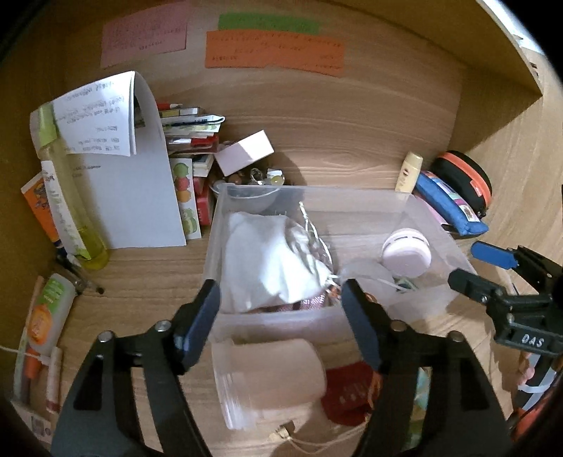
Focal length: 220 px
Along the viewing direction, how far away is the point at (211, 172)? No need to be exact. -> 27 cm
At what distance from the camera does the point at (267, 351) appear? No need to be exact. -> 12 cm
Looking at this photo, what's the depth of the point at (444, 162)? No need to be exact. -> 34 cm
How much farther from the viewer is the point at (309, 110) than the point at (309, 248)? No need to be exact. -> 12 cm
What's the depth to the point at (349, 252)? No need to be exact. -> 27 cm
